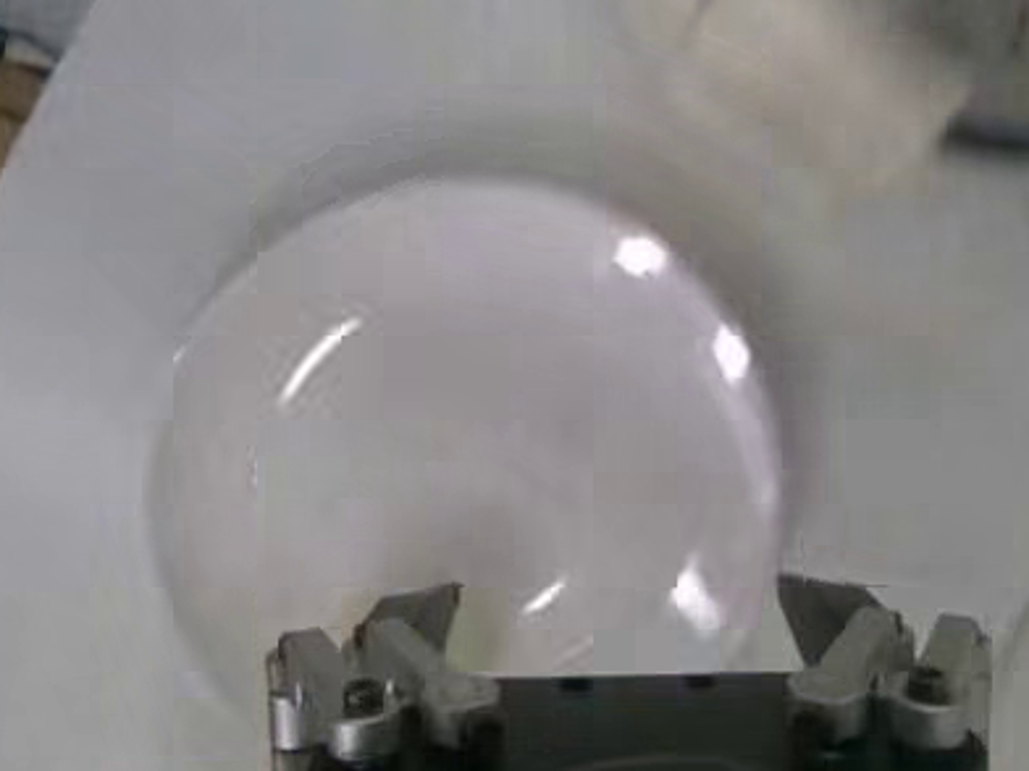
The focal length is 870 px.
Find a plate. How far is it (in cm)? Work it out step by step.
Position in the image: (468, 410)
Opposite edges: (156, 461), (768, 407)
Size in pixels = sqrt((768 - 156)^2 + (461 - 407)^2) = 614 px
True size: about 30.5 cm
Distance = focal length * true size / size in pixels = 870 * 30.5 / 614 = 43.2 cm
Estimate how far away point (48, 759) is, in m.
0.43
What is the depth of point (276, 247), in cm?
40.3
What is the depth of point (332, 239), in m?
0.41
